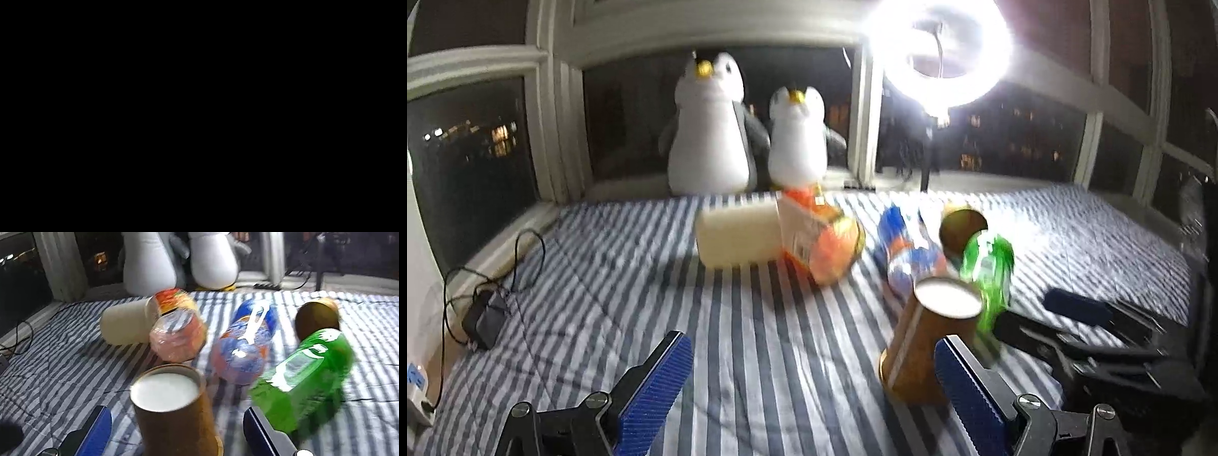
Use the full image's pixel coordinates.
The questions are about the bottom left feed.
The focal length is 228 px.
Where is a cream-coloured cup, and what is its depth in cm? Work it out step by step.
Position in the image: (126, 323)
Opposite edges: (125, 303), (136, 345)
Size in the image = √((136 - 125)² + (345 - 303)²) = 43 px
Physical size ≈ 7.3 cm
Distance = focal length × physical size / size in the image = 228 × 7.3 / 43 = 38.7 cm
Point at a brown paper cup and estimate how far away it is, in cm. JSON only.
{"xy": [179, 425], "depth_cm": 14.1}
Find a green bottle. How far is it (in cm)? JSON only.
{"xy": [304, 381], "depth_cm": 16.9}
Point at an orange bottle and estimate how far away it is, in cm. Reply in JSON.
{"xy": [177, 334], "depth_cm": 29.6}
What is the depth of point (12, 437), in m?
0.092
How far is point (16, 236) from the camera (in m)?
0.573
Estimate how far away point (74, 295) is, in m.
0.793
